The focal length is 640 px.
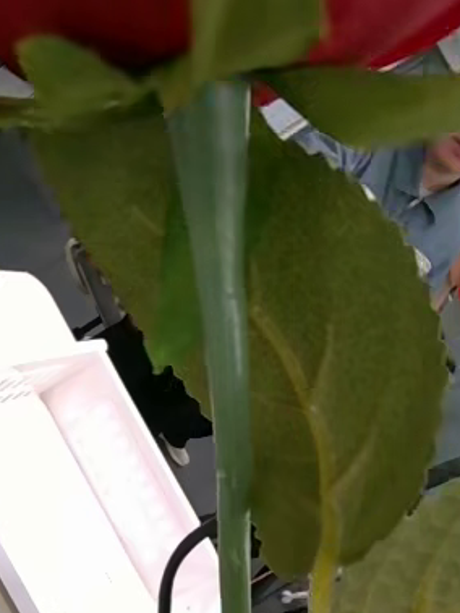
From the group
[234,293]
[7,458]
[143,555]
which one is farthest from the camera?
[143,555]

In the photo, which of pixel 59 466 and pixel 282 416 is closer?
pixel 282 416

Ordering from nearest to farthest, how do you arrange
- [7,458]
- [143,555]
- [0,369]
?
[0,369] → [7,458] → [143,555]

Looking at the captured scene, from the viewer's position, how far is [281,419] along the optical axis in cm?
9.2

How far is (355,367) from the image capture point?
0.089 metres

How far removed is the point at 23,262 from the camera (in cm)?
263.1

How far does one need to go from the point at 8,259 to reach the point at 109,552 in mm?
1983

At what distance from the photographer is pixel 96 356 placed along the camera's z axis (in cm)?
82.3

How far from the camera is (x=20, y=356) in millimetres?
624

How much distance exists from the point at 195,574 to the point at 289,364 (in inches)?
30.49

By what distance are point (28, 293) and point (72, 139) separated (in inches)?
36.41

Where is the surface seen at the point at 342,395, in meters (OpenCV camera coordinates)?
(0.016, 0.013, 0.090)

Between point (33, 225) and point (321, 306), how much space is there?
2.977 meters

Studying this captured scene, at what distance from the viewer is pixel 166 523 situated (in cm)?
79.5

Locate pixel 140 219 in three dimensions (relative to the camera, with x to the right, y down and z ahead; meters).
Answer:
(-0.013, -0.012, 0.091)

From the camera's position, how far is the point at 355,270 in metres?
0.089

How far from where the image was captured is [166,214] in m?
0.090

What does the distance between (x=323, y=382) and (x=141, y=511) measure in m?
0.767

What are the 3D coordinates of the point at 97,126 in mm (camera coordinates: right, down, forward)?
(-18, -24, 88)

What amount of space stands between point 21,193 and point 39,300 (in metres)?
2.169

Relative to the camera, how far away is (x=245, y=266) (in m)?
0.090

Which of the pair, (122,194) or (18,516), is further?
(18,516)
